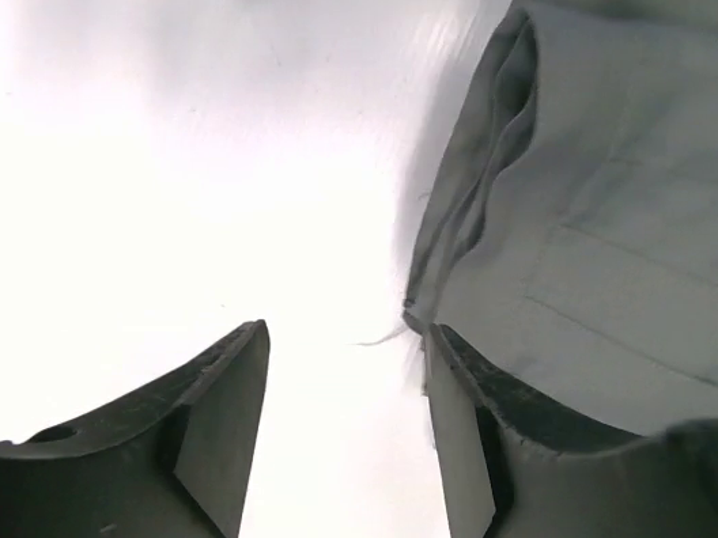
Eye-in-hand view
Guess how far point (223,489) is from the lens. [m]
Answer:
0.102m
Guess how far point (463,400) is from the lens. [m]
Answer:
0.090m
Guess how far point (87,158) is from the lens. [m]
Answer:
0.326m
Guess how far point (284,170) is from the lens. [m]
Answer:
0.308m
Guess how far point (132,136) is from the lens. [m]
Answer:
0.318m
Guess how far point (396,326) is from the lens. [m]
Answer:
0.319m
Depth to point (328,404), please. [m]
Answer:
0.337m
